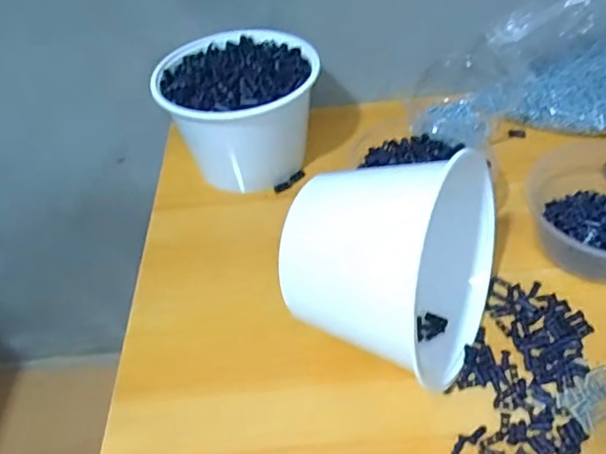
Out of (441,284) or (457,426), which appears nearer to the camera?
(457,426)

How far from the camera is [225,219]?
591mm

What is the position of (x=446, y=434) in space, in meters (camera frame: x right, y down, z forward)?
(0.102, 0.147, 0.401)

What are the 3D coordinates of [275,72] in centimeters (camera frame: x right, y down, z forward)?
(-2.8, -15.8, 57.6)

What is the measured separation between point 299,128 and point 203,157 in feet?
0.356

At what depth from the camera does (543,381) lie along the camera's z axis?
42.2cm

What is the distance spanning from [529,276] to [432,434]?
0.572 feet

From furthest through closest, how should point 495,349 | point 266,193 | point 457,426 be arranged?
point 266,193
point 495,349
point 457,426

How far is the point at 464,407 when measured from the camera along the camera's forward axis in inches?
16.26

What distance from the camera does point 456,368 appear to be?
429 millimetres

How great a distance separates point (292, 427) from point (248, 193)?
0.269 m

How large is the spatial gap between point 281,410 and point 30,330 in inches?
29.66

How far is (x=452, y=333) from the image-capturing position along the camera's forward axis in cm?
45.1

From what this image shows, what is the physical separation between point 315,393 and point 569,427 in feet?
0.603

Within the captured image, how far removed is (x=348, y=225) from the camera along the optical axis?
1.334 ft

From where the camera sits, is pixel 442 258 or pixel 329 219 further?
pixel 442 258

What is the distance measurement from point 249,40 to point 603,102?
0.393 meters

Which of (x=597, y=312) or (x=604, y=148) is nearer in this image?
(x=597, y=312)

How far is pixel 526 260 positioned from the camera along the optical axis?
50.7 cm

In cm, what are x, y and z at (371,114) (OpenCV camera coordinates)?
(8.5, -14.0, 70.1)

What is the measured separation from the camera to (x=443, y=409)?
414 mm

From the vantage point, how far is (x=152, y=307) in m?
0.516

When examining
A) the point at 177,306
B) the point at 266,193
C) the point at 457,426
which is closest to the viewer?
the point at 457,426
